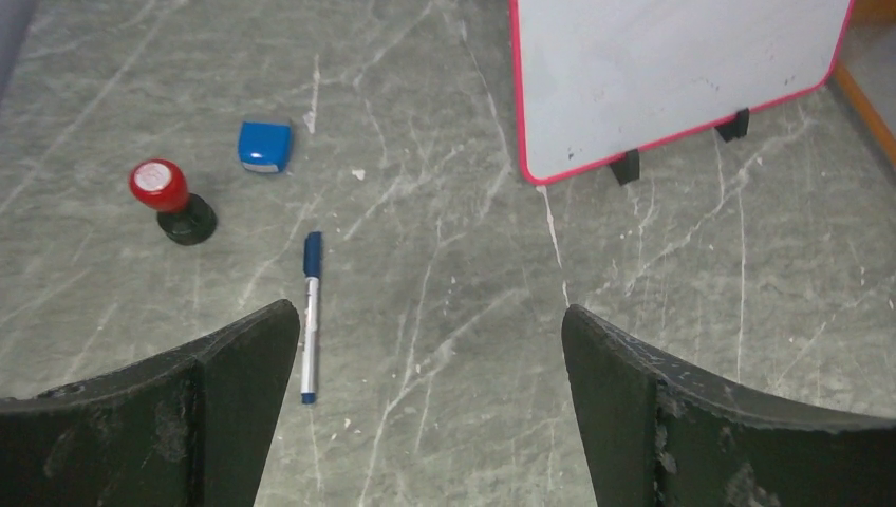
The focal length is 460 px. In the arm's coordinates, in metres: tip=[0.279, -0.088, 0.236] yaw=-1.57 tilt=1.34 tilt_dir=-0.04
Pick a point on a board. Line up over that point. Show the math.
Board: at (639, 71)
Going straight down, the gripper lands at: (394, 405)
Gap right in the image: about 0.198 m
Gap up in the image: about 0.280 m
Image right, in the arm's axes = (cos(yaw), sin(yaw)) = (cos(-1.57), sin(-1.57)) = (0.001, -1.000)
Image up, in the arm's axes = (-sin(yaw), cos(yaw)) = (1.000, 0.001)
Move = gap right * image right + gap up * image up = 0.198 * (0.001, -1.000) + 0.280 * (1.000, 0.001) = (0.280, -0.198) m
Target = tip + move = (0.279, -0.088) + (0.280, -0.198) = (0.559, -0.286) m
Distance to move = sqrt(0.280^2 + (-0.198)^2) = 0.343 m
Lined up to begin with (within 0.02 m)? 0.343 >= 0.02, so no
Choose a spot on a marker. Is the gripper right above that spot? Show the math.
Marker: at (315, 238)
Going straight down, the gripper lands at: (394, 405)
Gap right in the image: about -0.076 m
Gap up in the image: about 0.133 m
Image right, in the arm's axes = (cos(yaw), sin(yaw)) = (cos(-1.57), sin(-1.57)) = (0.001, -1.000)
Image up, in the arm's axes = (-sin(yaw), cos(yaw)) = (1.000, 0.001)
Move = gap right * image right + gap up * image up = -0.076 * (0.001, -1.000) + 0.133 * (1.000, 0.001) = (0.133, 0.076) m
Target = tip + move = (0.279, -0.088) + (0.133, 0.076) = (0.412, -0.012) m
Distance to move = sqrt(0.133^2 + 0.076^2) = 0.153 m
Lined up (within 0.02 m)? 0.153 >= 0.02, so no
